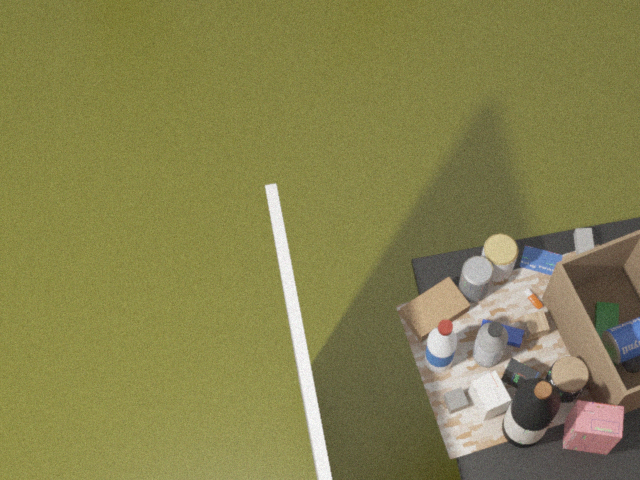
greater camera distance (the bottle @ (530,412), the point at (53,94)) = point at (53,94)
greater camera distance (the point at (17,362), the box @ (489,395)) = point at (17,362)
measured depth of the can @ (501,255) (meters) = 2.56
